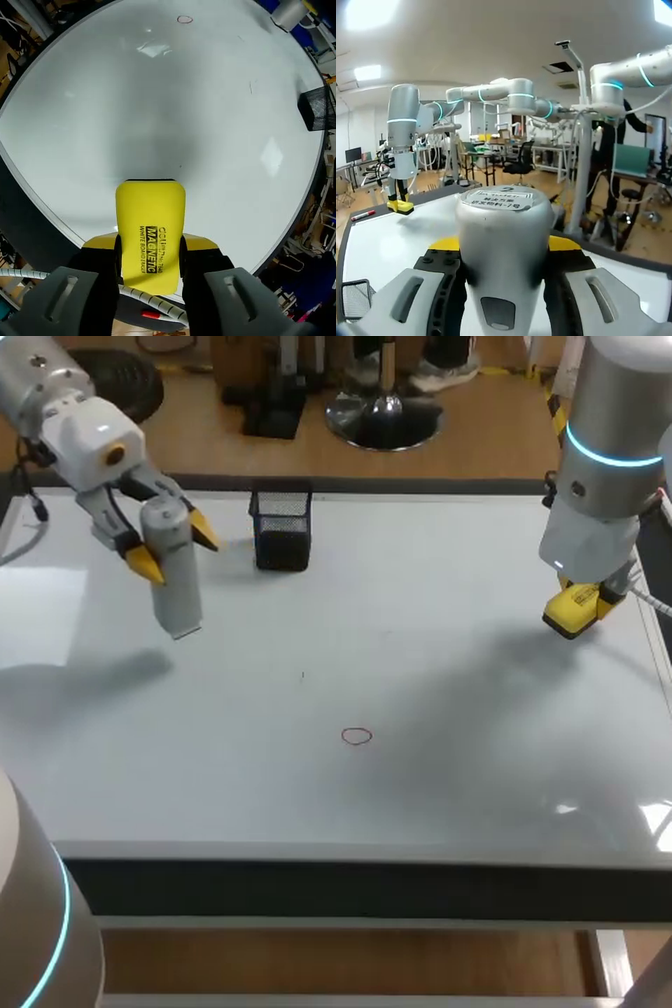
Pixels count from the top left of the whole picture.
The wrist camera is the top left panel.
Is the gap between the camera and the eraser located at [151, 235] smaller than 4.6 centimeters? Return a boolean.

false

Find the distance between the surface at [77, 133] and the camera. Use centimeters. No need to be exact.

approximately 15 centimeters

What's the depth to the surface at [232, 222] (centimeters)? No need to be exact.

approximately 19 centimeters

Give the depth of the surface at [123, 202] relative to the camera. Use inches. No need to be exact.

approximately 4 inches

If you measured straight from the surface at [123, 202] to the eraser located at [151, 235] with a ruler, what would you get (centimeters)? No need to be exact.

approximately 3 centimeters

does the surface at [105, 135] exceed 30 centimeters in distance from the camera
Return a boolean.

false

